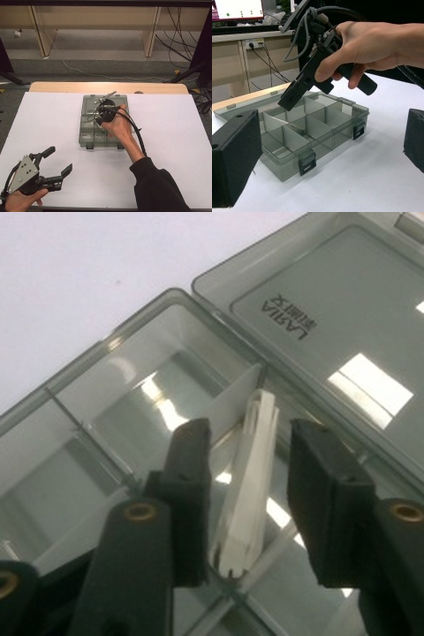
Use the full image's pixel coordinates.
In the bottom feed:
[INFO] the white clip located at (x=246, y=484) real width: 15 millimeters
[INFO] the white clip located at (x=246, y=484) depth from viewpoint: 141 millimeters
[INFO] object length the white clip located at (x=246, y=484): 69 millimeters
